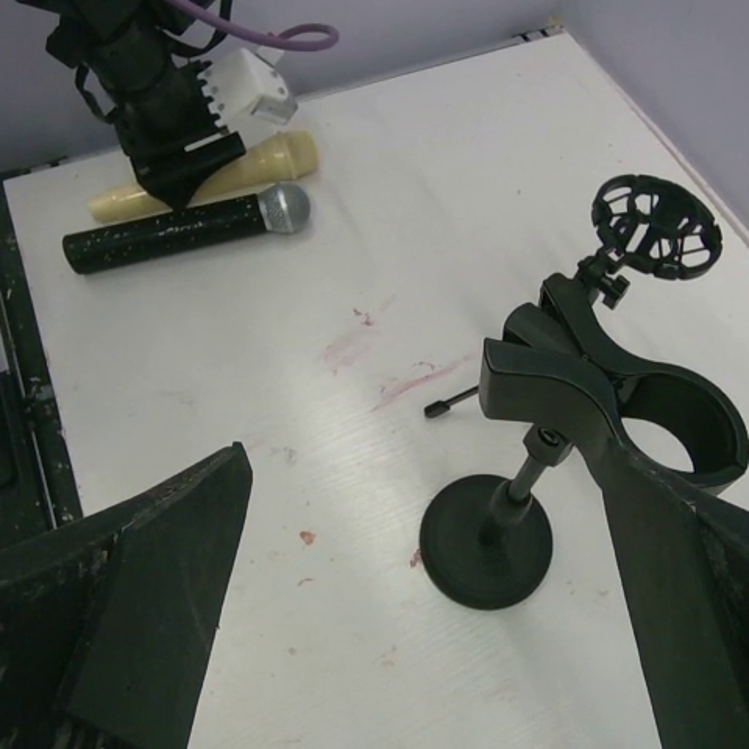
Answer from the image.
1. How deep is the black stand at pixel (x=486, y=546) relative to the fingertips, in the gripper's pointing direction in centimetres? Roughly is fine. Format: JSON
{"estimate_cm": 14}
